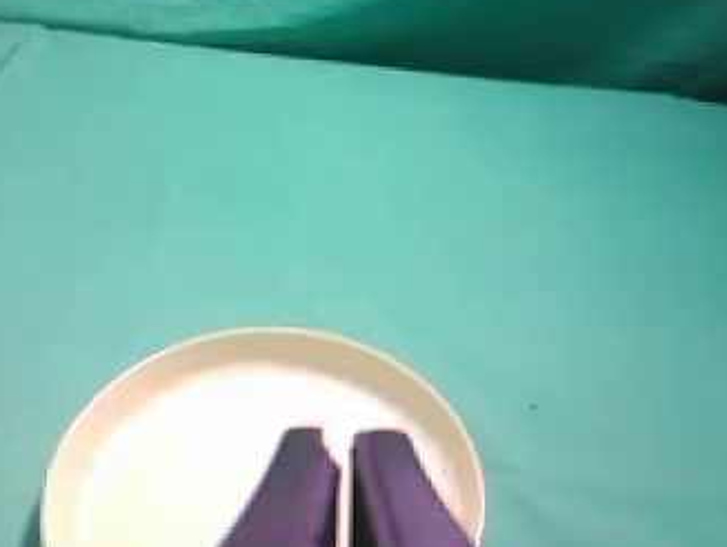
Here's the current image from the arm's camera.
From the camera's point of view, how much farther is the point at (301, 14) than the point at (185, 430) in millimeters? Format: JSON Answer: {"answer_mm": 248}
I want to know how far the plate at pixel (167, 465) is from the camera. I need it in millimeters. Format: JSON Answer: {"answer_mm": 506}
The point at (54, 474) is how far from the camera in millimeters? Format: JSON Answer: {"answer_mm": 480}
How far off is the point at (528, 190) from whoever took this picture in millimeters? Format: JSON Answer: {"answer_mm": 668}
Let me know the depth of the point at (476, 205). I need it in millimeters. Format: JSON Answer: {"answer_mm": 655}
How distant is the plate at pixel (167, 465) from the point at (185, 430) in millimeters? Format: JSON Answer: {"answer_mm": 21}
